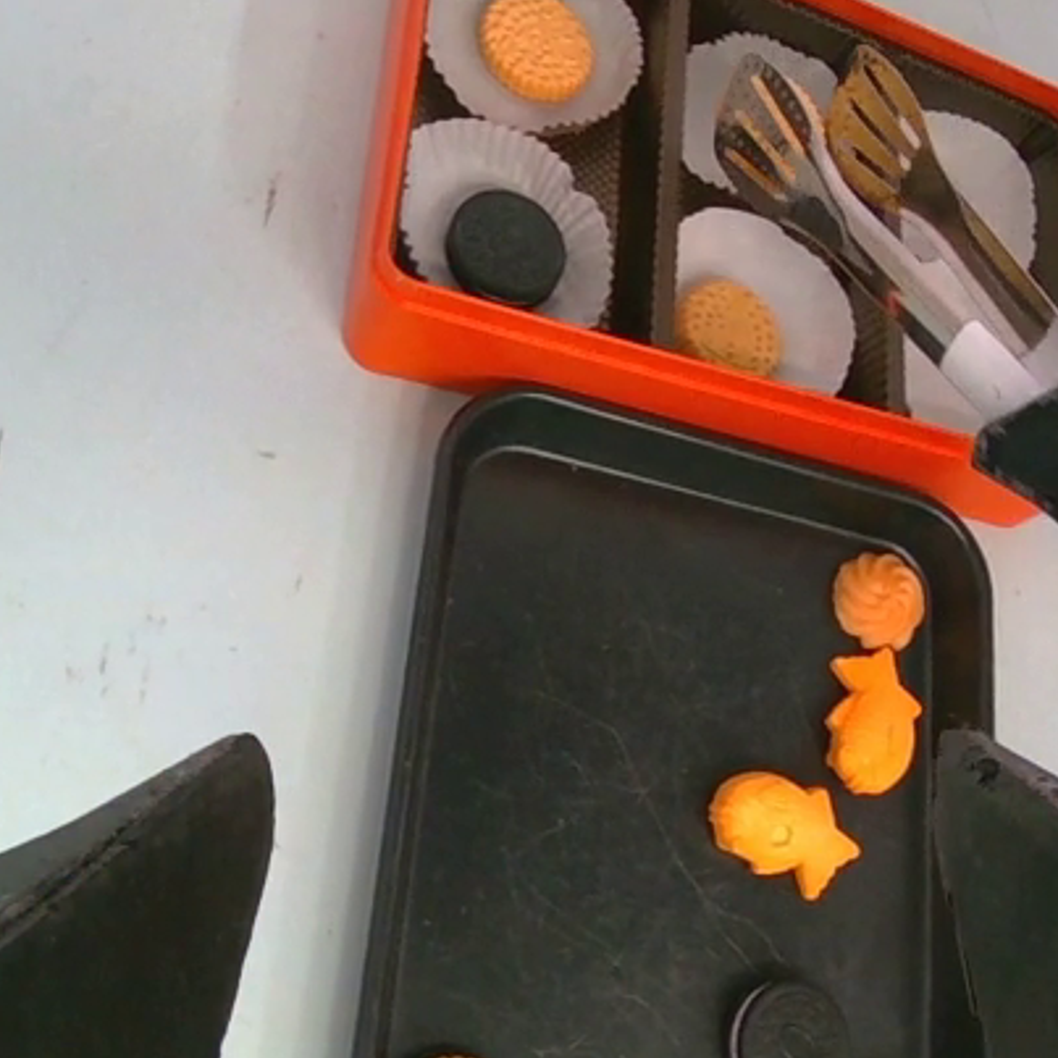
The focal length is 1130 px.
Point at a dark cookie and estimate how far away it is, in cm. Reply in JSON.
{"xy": [500, 245], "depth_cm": 42.4}
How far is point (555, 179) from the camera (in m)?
0.435
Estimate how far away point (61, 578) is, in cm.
35.1
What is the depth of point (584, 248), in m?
0.437
